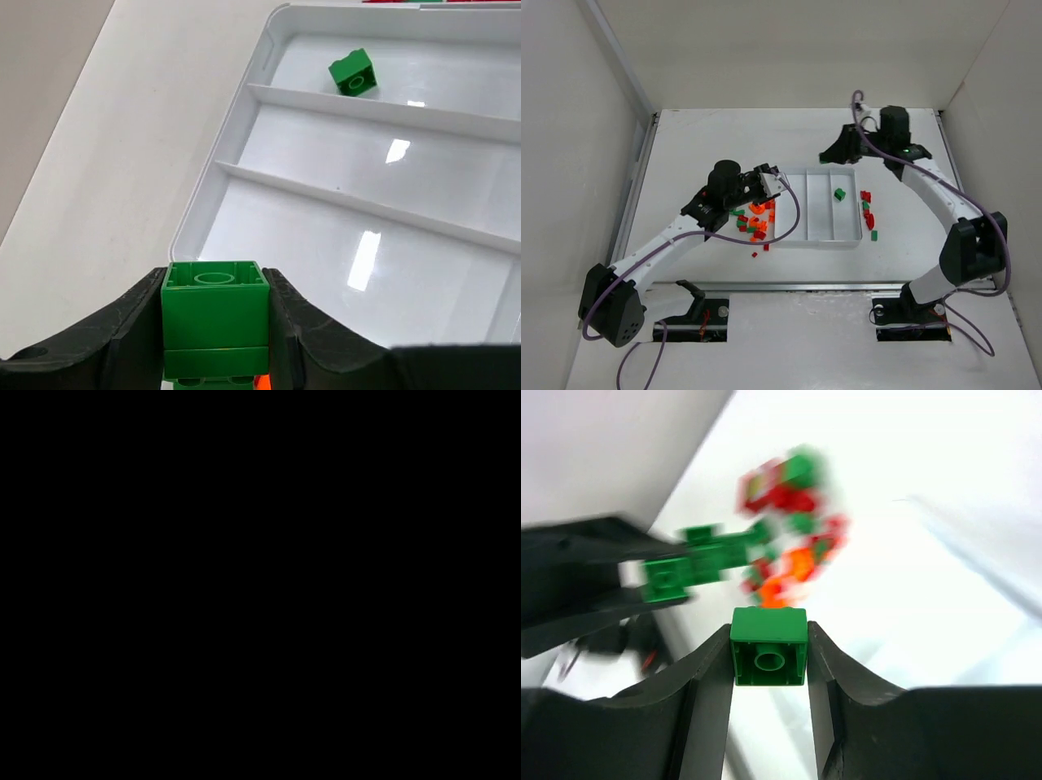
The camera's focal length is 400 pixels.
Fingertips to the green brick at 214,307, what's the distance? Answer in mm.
32mm
